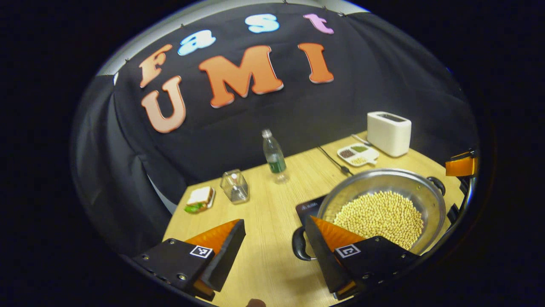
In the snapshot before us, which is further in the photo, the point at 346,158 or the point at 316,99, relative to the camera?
the point at 316,99

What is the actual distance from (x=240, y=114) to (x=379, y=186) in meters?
0.656

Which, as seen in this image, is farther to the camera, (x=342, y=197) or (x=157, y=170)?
(x=157, y=170)

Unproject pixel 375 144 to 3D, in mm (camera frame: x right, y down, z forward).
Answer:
(477, -56, 498)

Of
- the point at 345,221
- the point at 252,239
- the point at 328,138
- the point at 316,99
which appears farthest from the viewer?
the point at 328,138

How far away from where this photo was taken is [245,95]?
0.591 meters

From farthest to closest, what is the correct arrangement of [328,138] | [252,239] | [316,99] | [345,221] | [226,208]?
[328,138], [316,99], [226,208], [252,239], [345,221]

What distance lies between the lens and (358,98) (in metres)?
0.649

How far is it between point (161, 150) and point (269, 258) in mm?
841

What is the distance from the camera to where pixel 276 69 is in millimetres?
532

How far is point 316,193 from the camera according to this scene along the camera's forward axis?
41.4 centimetres

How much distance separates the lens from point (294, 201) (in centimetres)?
41.1

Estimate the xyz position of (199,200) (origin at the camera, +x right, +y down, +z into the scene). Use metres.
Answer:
(-0.286, 0.201, 0.452)

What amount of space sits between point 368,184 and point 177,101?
0.870m

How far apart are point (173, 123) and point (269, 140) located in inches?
22.17

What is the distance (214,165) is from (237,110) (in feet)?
1.268

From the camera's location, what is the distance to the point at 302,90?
0.605m

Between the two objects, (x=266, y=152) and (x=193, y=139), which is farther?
(x=193, y=139)

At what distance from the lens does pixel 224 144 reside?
2.313ft

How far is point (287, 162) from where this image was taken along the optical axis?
0.647 m

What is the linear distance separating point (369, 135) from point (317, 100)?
13.14 inches

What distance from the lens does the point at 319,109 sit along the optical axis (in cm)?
66.5

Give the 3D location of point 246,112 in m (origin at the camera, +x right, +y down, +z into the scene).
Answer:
(-0.126, -0.242, 0.637)
